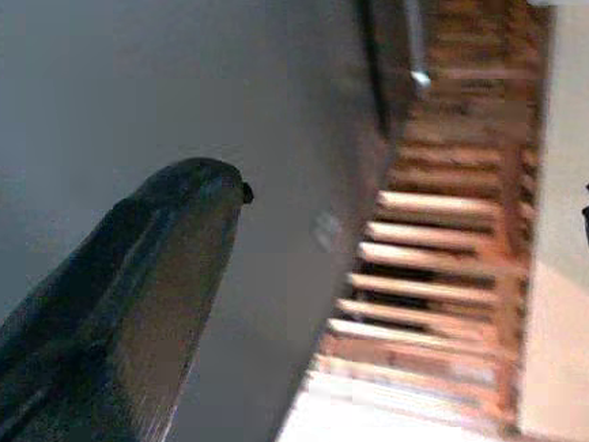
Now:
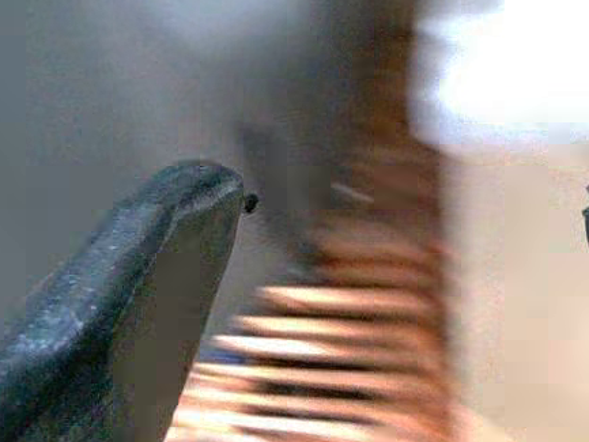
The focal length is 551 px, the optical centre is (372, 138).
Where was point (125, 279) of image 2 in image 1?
on the gripper
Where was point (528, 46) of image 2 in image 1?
out of view
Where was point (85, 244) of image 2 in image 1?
on the gripper
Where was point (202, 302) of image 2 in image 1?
on the gripper
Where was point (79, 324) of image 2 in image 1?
on the gripper
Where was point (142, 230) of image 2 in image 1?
on the gripper
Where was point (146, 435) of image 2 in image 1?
on the gripper
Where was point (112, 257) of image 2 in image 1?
on the gripper
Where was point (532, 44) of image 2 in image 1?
out of view
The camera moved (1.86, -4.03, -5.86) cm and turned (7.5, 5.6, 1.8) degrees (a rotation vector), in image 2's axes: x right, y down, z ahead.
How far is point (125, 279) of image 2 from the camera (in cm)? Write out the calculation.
Same point in image 1: it moves with the camera, so can't triangulate
Depth: about 6.4 cm
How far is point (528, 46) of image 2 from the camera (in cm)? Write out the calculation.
Same point in image 1: out of view, so can't triangulate
Depth: about 40.3 cm
